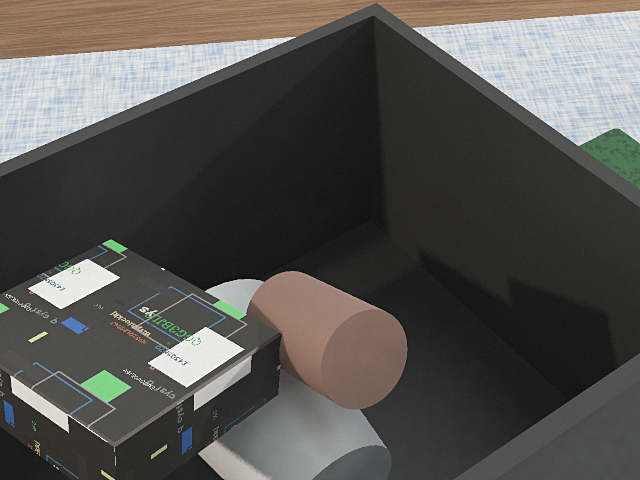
Input: Find the distance between the cylinder @ <332, 339> and pixel <623, 168>.
Output: about 0.225 m
Input: Find the distance between pixel <29, 343> and pixel <163, 189>.
Output: about 0.108 m
Input: Find the distance between pixel <301, 147> and pixel <230, 57>.
Output: about 0.184 m
Input: Find the distance between pixel <126, 237> and pixel <552, 175>.
Output: about 0.168 m
Input: Tell me how far into the scene the cylinder @ <332, 339> sits, measured from the camera.
Output: about 0.330 m
Input: How far from the camera would you say pixel <163, 189> is?
Output: about 0.425 m
